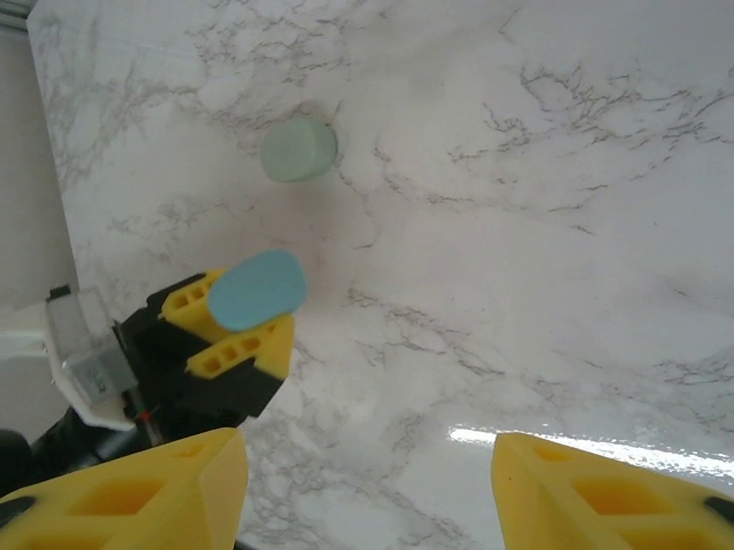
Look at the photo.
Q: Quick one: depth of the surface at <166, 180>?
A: 47.5 cm
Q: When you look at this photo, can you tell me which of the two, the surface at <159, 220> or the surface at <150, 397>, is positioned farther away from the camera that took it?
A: The surface at <159, 220>
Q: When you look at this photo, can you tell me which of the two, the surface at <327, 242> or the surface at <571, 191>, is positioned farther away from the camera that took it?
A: The surface at <327, 242>
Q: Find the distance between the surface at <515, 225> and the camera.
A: 24.9 cm
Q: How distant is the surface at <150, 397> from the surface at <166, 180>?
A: 30.5 cm
